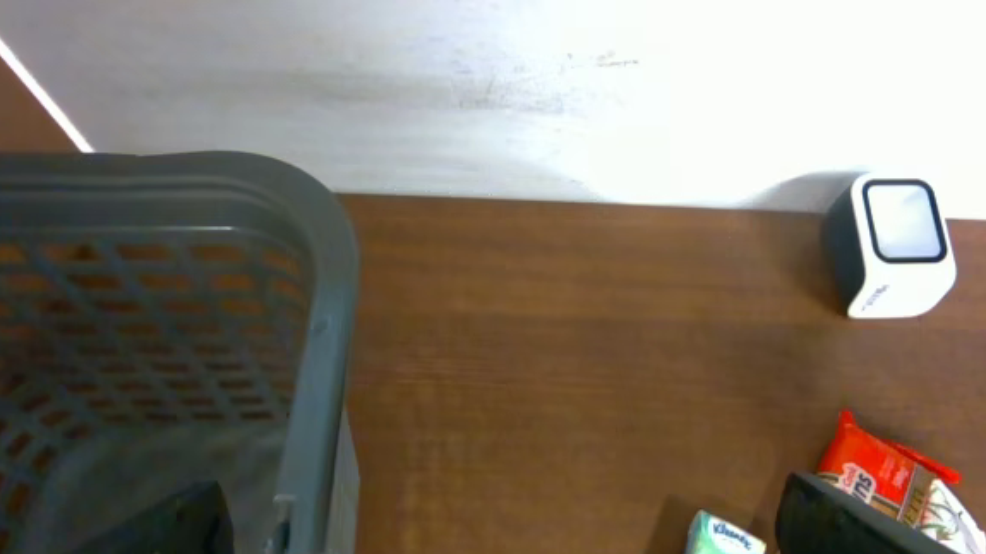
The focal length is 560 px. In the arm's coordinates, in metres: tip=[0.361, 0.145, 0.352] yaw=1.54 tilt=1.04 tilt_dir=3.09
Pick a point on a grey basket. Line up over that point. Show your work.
Grey basket: at (156, 268)
Spot straight below the gripper: below the image
Gap right in the image ~ -0.174 m
Gap up in the image ~ 0.147 m
Image right, in the arm's axes = (cos(yaw), sin(yaw)) = (cos(1.54), sin(1.54)) = (0.031, 1.000)
Image up, in the arm's axes = (-sin(yaw), cos(yaw)) = (-1.000, 0.031)
Move = gap right * image right + gap up * image up = -0.174 * (0.031, 1.000) + 0.147 * (-1.000, 0.031) = (-0.152, -0.169) m
Target = tip + move = (0.361, 0.145) + (-0.152, -0.169) = (0.209, -0.024) m
Length of the move = sqrt((-0.152)**2 + (-0.169)**2) = 0.227 m
Lined up already (within 0.02 m)? 0.227 >= 0.02, so no
